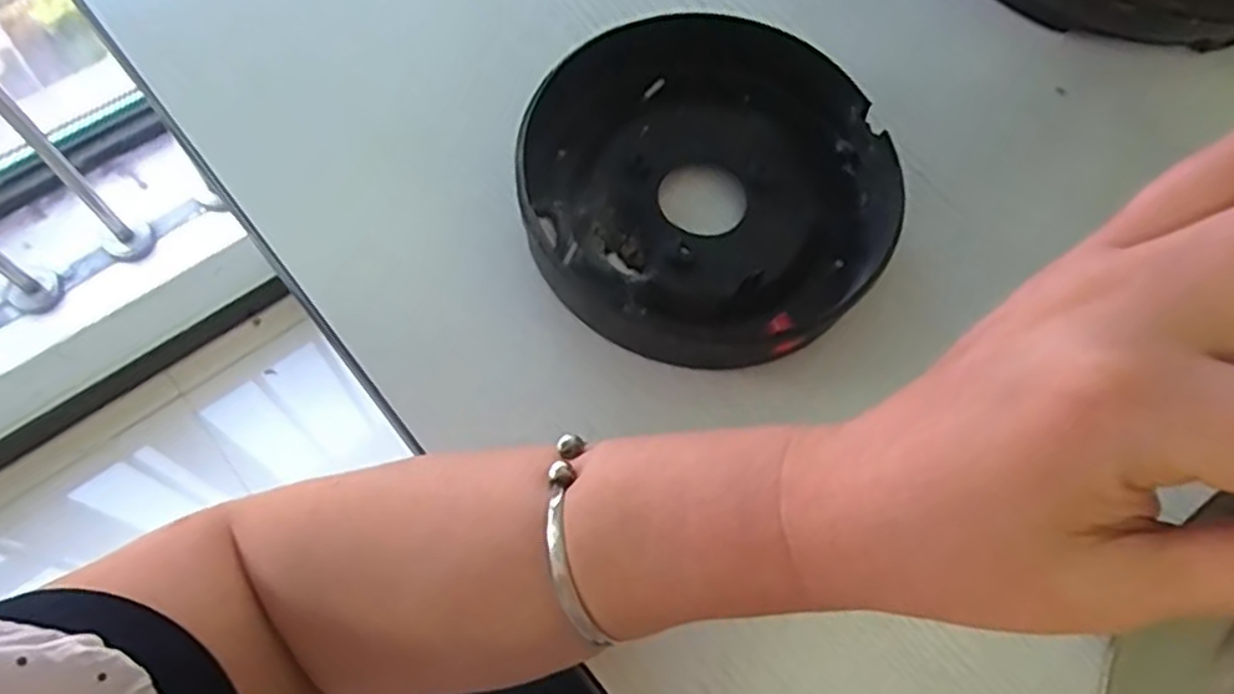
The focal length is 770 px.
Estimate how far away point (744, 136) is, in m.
0.307
